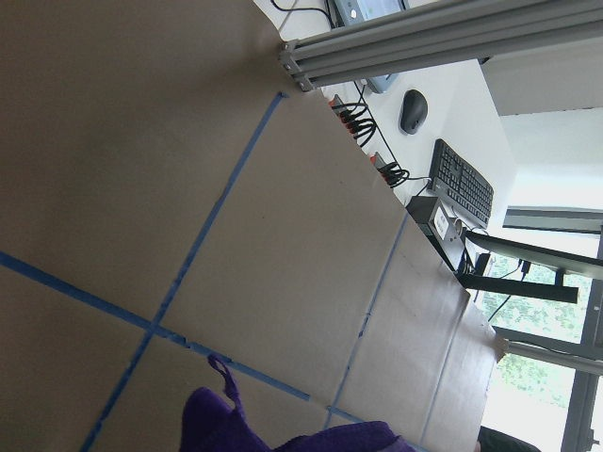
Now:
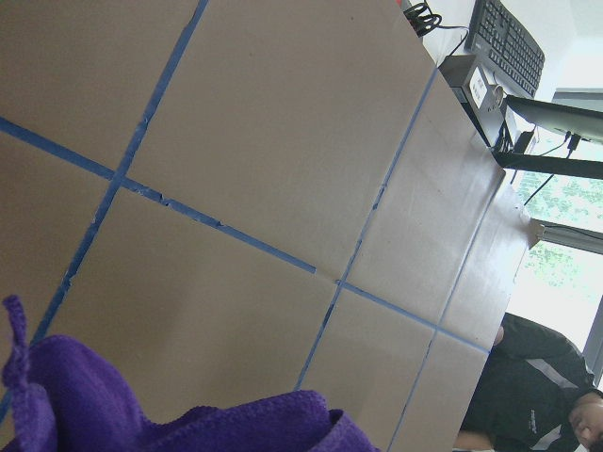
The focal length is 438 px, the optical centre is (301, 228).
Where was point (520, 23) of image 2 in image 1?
[471, 165]
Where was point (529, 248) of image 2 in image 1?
[497, 361]
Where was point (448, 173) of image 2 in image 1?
[421, 299]
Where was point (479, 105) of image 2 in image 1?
[443, 237]
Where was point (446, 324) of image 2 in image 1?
[426, 443]
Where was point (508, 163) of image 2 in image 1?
[471, 285]
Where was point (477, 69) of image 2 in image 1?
[439, 208]
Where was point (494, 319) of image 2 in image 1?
[470, 434]
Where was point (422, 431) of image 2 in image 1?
out of view
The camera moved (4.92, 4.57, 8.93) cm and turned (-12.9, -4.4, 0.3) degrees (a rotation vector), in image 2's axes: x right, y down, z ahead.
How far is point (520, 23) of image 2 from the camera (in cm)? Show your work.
Same point in image 1: (471, 165)
Lens distortion: small
With the camera's turn undone = (471, 165) rotated by (12.9, 4.4, -0.3) degrees = (523, 54)
Parallax in y = 54 - 23 = 31 px
Pixels from centre = 54 - 228 = -174 px
Depth = (focal length * move down - pixels from centre * move ahead) / parallax = (438 * 4.57 - (-174) * 8.93) / 31 = (2001.66 - (-1553.82)) / 31 = 3555.48 / 31 = 114.7 cm
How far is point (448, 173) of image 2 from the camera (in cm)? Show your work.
Same point in image 1: (421, 299)
Lens distortion: small
With the camera's turn undone = (421, 299) rotated by (12.9, 4.4, -0.3) degrees = (457, 199)
Parallax in y = 199 - 173 = 26 px
Pixels from centre = 199 - 228 = -29 px
Depth = (focal length * move down - pixels from centre * move ahead) / parallax = (438 * 4.57 - (-29) * 8.93) / 26 = (2001.66 - (-258.97)) / 26 = 2260.63 / 26 = 86.9 cm
